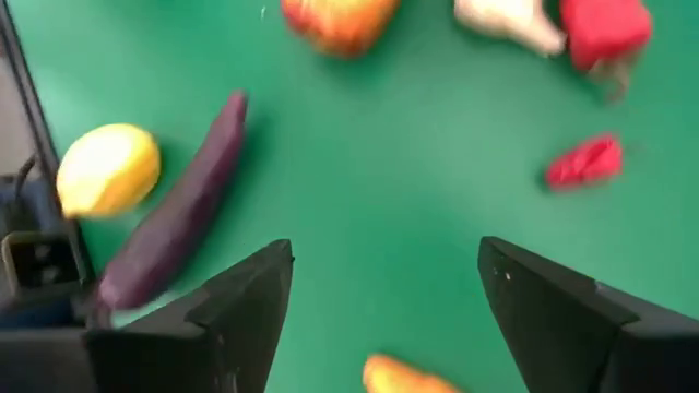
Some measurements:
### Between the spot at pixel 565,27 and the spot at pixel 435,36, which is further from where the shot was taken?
spot at pixel 435,36

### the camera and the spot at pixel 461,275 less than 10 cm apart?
No.

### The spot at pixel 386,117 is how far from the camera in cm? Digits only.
23.6

